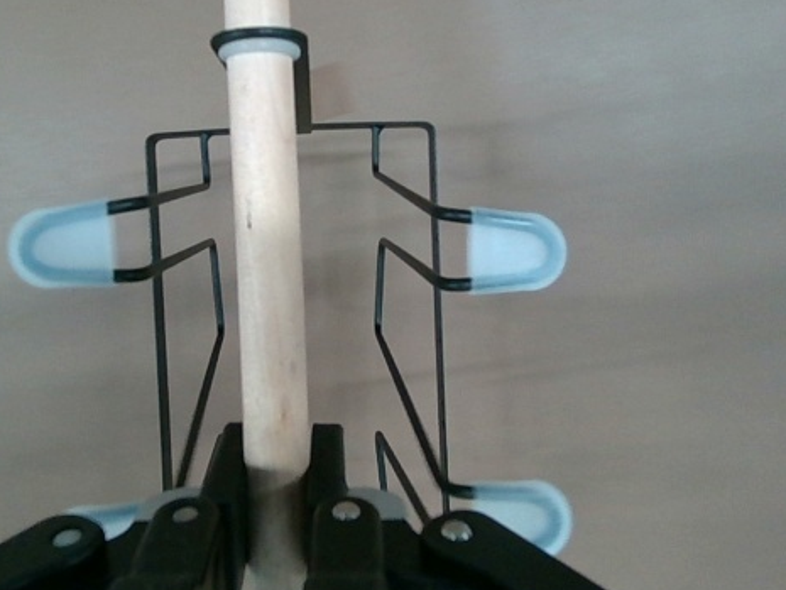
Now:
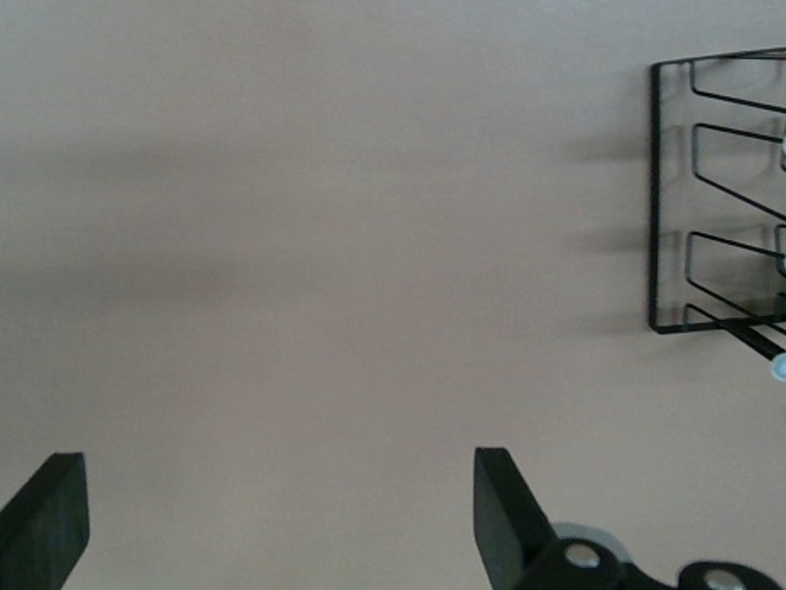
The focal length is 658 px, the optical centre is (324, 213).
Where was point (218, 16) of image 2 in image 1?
[401, 170]
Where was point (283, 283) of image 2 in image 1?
hidden
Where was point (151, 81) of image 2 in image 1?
[316, 267]
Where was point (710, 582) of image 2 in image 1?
on the gripper
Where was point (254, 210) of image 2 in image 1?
[472, 427]
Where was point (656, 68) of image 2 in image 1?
out of view
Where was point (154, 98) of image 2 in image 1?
[322, 289]
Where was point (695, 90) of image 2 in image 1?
out of view
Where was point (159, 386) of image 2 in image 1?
out of view
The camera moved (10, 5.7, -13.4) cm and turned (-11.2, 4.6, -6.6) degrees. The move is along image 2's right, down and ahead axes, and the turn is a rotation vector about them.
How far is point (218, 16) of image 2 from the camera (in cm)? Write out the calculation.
In image 1: (401, 170)
Lens distortion: small
Without the rotation = (401, 170) rotated by (11.2, -4.6, 6.6) degrees = (361, 45)
Parallax in x = 361 - 218 = 143 px
Pixels from centre = 361 - 324 = 37 px
Depth = (focal length * move right - pixels from centre * move ahead) / parallax = (658 * 10 - 37 * (-13.4)) / 143 = (6580 - (-495.8)) / 143 = 7075.8 / 143 = 49.5 cm
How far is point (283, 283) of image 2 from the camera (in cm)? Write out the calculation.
In image 1: hidden, so can't triangulate
Depth by eye: about 54.6 cm
